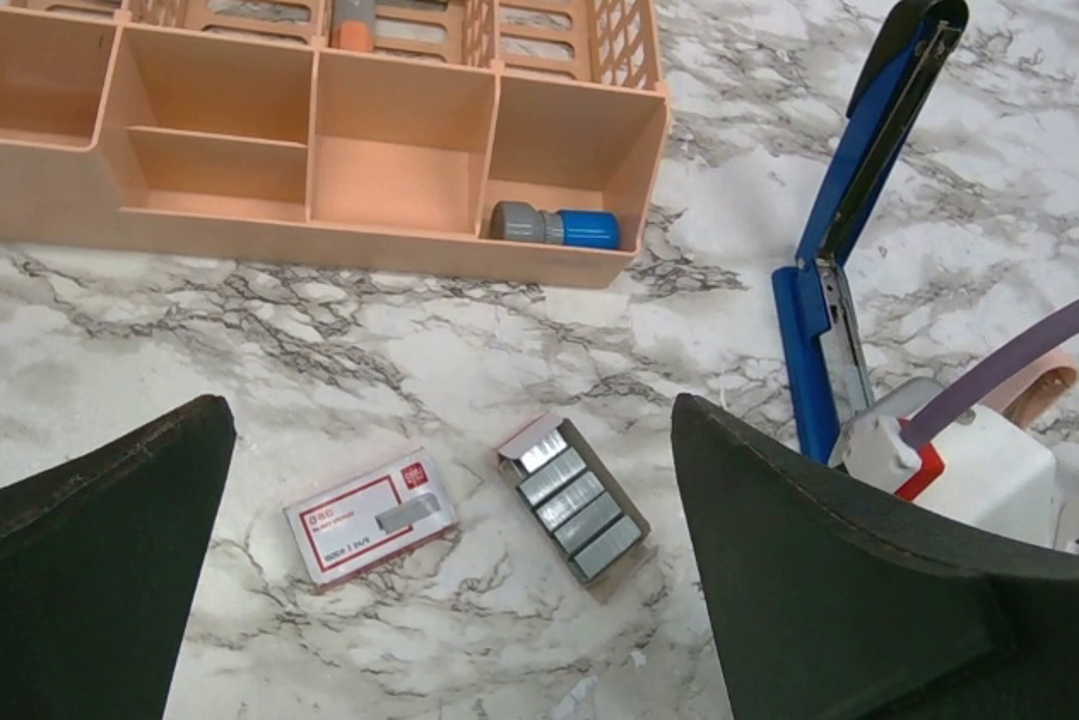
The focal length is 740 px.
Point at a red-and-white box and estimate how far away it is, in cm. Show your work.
Pixel: (385, 513)
Opposite edges: (299, 550), (442, 489)
Apparent size = √((442 - 299)² + (550 - 489)²) = 155 px
True size ≈ 6.6 cm
Depth = focal length × true size / apparent size = 740 × 6.6 / 155 = 31.5 cm
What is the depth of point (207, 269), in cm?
36.5
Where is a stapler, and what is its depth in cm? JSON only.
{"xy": [924, 26], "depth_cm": 33.3}
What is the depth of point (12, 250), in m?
0.348
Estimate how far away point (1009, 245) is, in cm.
48.0
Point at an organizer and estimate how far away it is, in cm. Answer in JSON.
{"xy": [48, 147], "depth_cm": 28.2}
